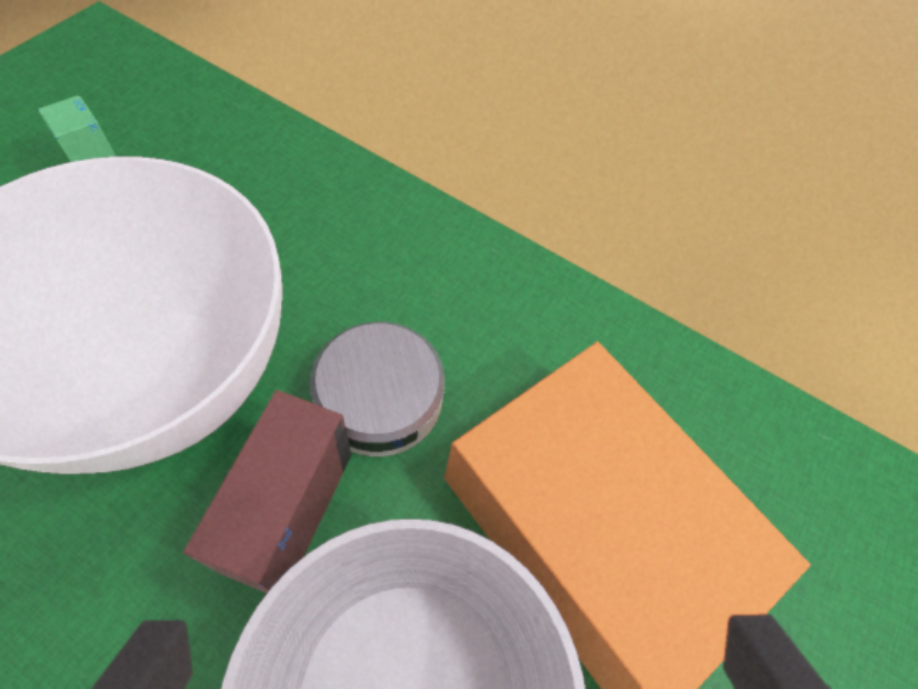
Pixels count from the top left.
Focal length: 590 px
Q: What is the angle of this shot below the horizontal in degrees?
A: 60 degrees.
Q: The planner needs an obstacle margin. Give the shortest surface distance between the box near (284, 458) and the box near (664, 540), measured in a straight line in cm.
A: 6 cm.
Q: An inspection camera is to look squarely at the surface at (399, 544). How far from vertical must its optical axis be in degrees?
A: 84 degrees.
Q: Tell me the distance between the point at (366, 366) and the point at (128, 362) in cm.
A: 16 cm.
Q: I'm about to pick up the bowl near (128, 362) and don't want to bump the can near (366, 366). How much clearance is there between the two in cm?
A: 3 cm.
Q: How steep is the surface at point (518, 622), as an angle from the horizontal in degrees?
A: 81 degrees.
